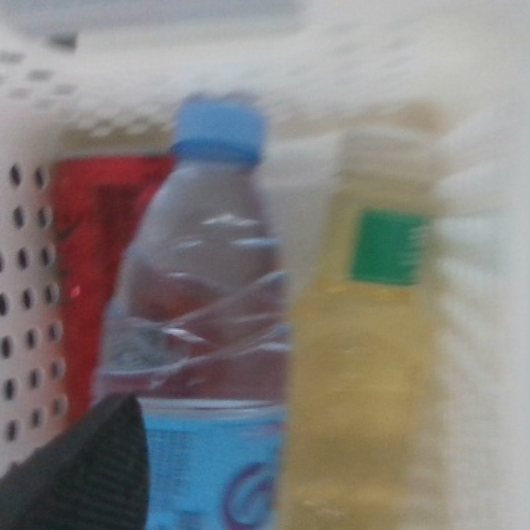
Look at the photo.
Is the red soda can at (99, 258) found on the right side of the jaws from the camera's view? Reply YES or NO.
NO.

How far past the fingertips, in the pointing direction, is the red soda can at (99, 258)? (in inches) Number only.
5.8

